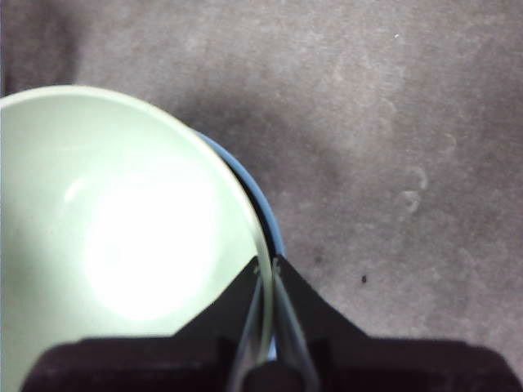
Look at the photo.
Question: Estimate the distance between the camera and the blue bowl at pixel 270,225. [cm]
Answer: 16.0 centimetres.

